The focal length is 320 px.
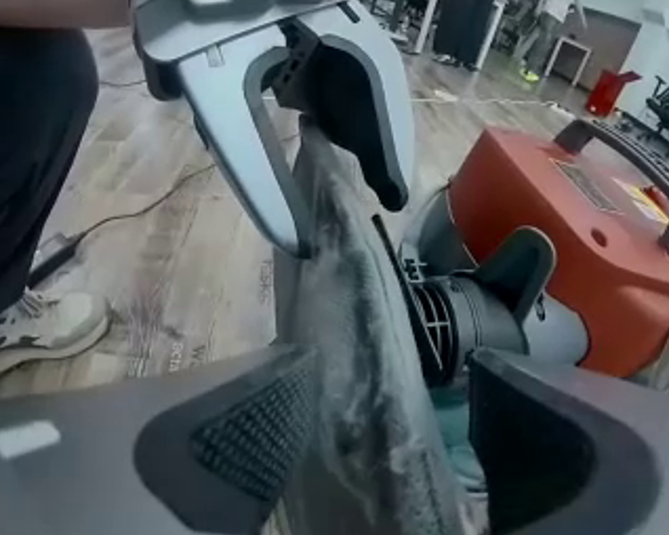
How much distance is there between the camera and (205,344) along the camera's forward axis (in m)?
0.51

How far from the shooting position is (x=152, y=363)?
0.47 metres

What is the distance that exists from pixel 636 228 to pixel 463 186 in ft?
0.42

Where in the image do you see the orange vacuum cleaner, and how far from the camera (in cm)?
[606,228], 13.9 cm

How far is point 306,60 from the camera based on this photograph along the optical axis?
6.02 inches

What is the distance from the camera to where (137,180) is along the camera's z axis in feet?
2.37

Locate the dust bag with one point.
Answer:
(333, 281)

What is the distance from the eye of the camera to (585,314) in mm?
138

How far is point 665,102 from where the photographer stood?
1.98m

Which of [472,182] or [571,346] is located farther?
[472,182]

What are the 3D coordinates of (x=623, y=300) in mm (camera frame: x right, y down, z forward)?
(148, 25, 127)

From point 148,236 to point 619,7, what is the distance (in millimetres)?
6083

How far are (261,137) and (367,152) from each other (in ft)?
0.19

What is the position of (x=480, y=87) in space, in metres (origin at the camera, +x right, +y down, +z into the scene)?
(1.103, -1.363, 1.983)

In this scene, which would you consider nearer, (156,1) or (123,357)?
(156,1)

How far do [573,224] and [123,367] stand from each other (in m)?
0.58

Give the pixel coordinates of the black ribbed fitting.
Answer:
[449, 312]

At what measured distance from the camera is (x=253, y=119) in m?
0.12

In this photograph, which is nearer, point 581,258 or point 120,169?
point 581,258

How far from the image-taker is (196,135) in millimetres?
882
